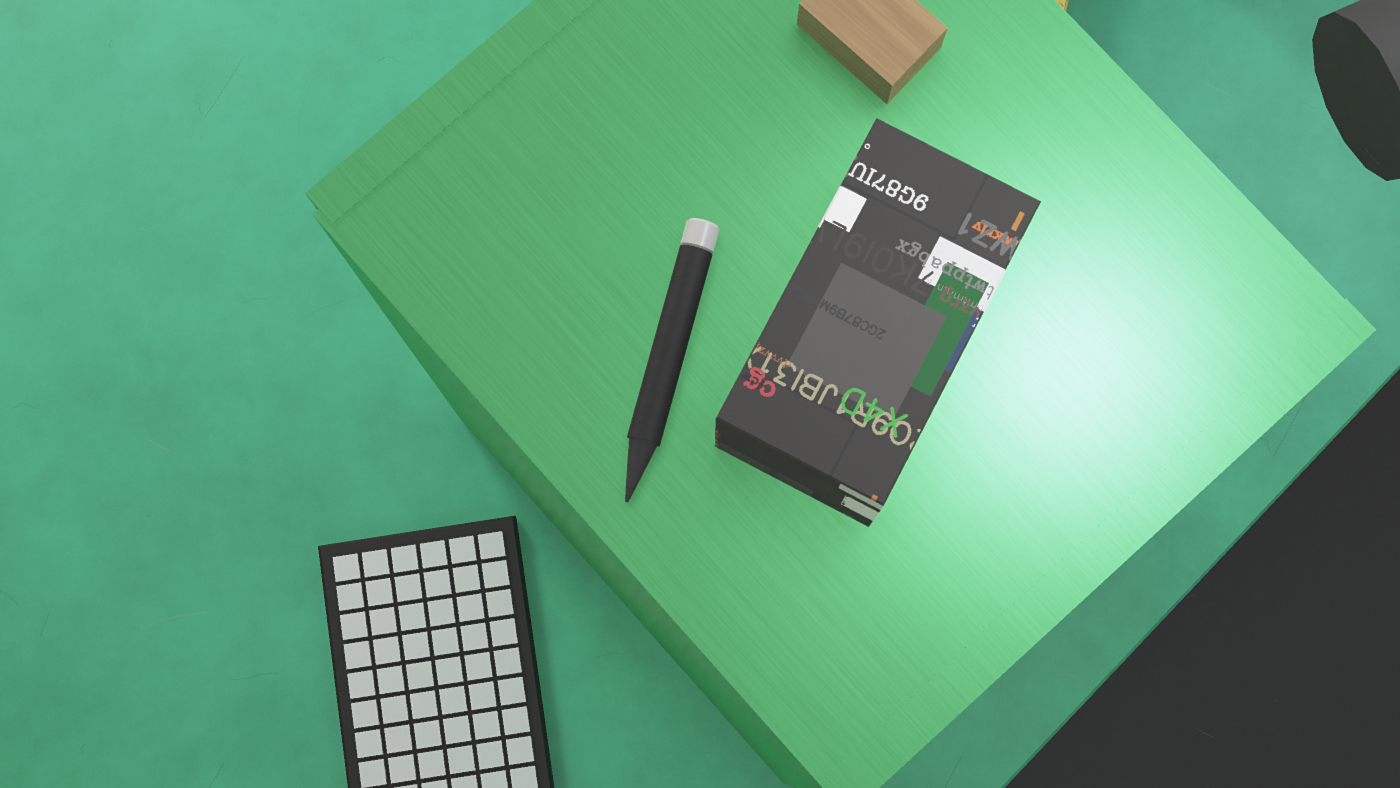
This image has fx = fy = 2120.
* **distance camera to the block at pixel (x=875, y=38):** 86.2 centimetres
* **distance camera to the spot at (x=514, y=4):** 146.0 centimetres
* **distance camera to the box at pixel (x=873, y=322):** 79.3 centimetres
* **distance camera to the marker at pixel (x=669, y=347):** 85.2 centimetres
